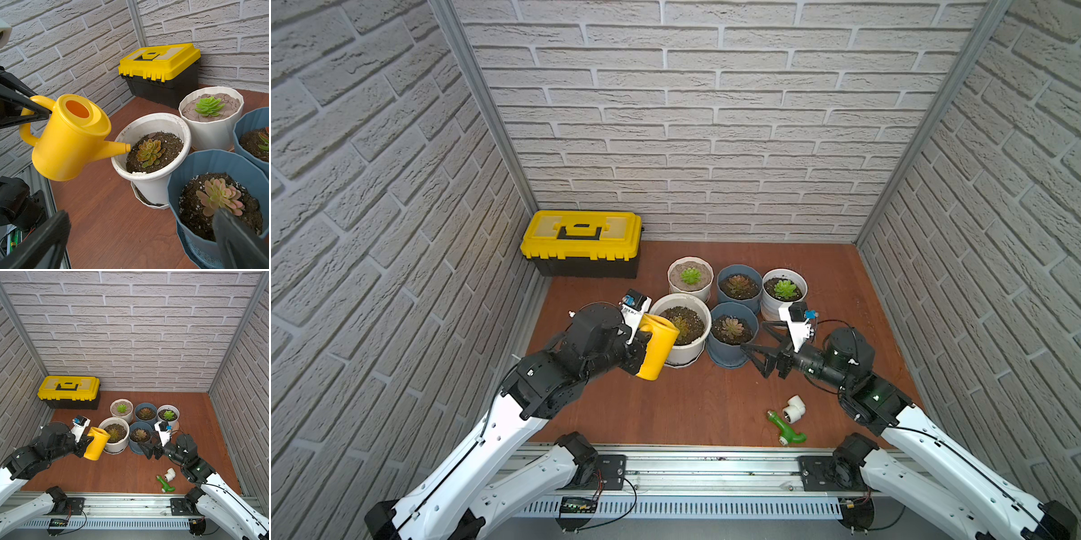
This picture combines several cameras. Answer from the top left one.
**In the direction the gripper is pointing, how far off is the reddish-green succulent at (150, 152)? Roughly is fine. Reply in plain English.**
Estimated 21 cm.

**what's the forward distance to the spout at (114, 149) from the fingertips along the gripper's pointing direction
Roughly is fine. Reply in plain English.**
About 17 cm.

**How far apart sideways are the gripper tips and the spout at (114, 149), and in what direction? Roughly is fine. Reply in plain English.**
It comes to 5 cm left.

